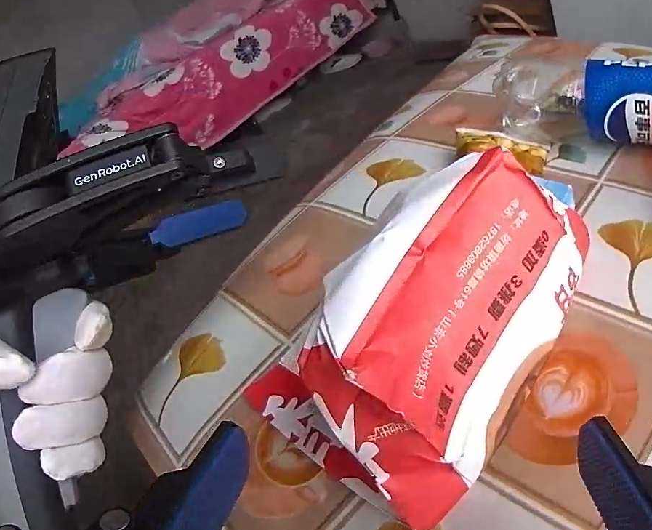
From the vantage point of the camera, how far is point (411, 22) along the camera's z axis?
2155 millimetres

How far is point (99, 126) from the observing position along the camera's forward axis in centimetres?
170.9

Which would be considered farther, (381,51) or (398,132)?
(381,51)

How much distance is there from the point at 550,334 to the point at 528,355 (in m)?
0.016

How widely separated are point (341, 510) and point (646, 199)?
0.243m

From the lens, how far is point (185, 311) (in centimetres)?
134.0

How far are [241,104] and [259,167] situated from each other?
6.409 feet

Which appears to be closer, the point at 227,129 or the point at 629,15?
the point at 629,15

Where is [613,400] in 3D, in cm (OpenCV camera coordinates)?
(11.7, 5.5, 15.1)

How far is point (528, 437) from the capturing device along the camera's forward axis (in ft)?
0.524

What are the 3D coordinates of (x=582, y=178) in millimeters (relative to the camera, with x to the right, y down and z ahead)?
(164, -61, 256)

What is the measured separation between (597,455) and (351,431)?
81 mm

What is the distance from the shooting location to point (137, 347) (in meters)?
1.340

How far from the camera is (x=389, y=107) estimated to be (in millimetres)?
1701

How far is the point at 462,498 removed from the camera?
15.4 cm

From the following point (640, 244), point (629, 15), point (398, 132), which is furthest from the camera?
point (629, 15)

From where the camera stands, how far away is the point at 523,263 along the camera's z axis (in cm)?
15.7

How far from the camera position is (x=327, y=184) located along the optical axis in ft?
1.257

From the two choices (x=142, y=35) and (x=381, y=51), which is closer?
(x=142, y=35)

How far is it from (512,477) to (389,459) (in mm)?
55

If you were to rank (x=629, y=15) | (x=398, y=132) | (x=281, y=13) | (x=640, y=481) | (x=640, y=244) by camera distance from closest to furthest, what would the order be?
(x=640, y=481) < (x=640, y=244) < (x=398, y=132) < (x=629, y=15) < (x=281, y=13)

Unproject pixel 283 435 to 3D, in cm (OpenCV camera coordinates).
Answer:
(-2.3, 8.4, 21.4)

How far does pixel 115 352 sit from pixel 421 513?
4.798 feet
